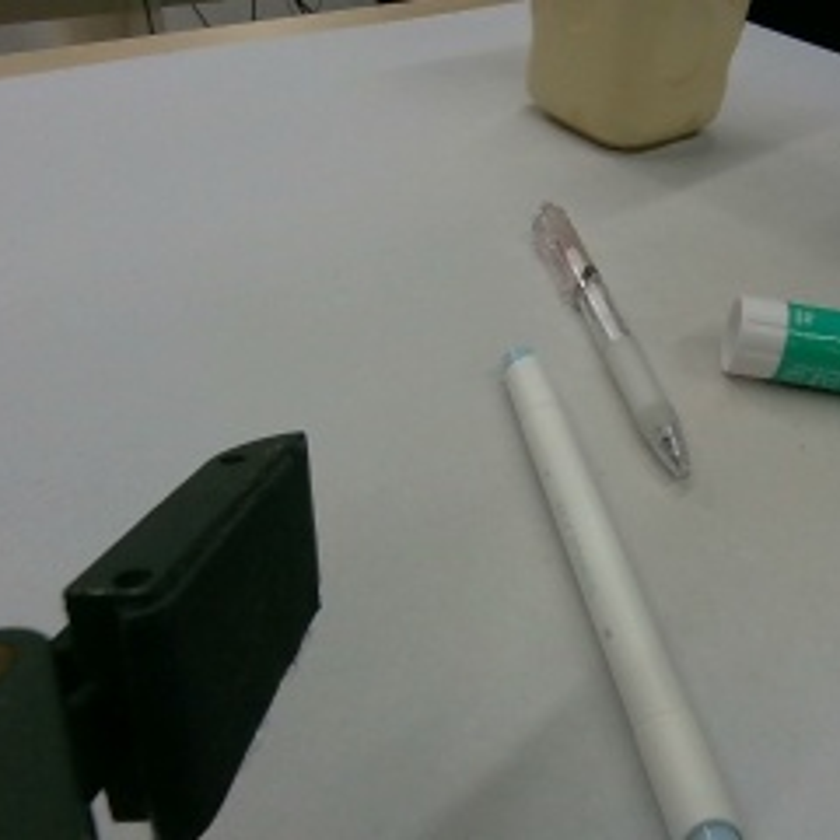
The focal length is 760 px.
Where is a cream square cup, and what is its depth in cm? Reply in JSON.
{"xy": [631, 64], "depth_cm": 34.1}
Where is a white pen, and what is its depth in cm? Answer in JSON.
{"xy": [603, 582], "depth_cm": 17.2}
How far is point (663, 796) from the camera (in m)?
0.14
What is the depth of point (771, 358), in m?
0.23
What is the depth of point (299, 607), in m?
0.09
